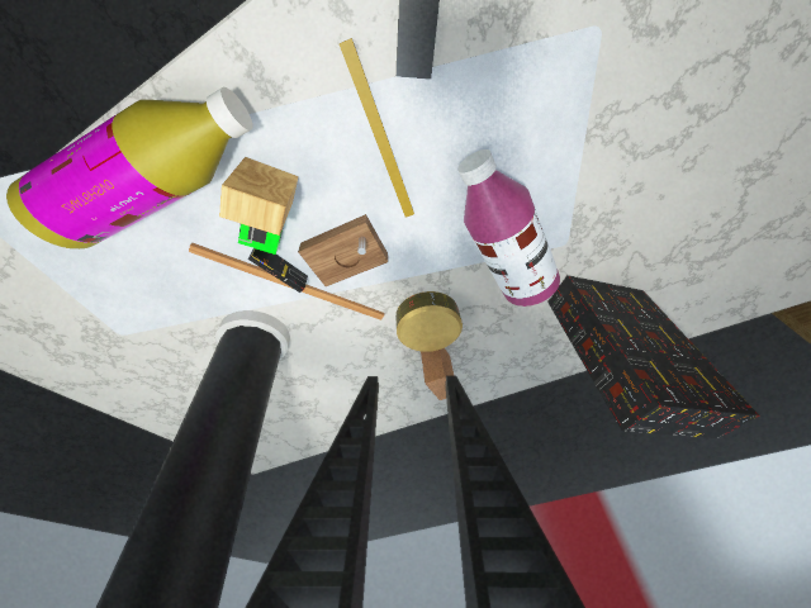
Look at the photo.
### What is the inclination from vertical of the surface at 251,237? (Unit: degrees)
90

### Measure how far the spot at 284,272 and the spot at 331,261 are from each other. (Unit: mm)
53

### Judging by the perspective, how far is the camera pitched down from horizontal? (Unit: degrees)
47

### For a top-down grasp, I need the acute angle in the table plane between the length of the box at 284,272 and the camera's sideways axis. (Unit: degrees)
49

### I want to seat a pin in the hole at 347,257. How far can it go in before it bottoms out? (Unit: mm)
4

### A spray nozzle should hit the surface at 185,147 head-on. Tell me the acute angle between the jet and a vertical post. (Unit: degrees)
28

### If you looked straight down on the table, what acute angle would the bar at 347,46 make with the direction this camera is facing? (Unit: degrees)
15

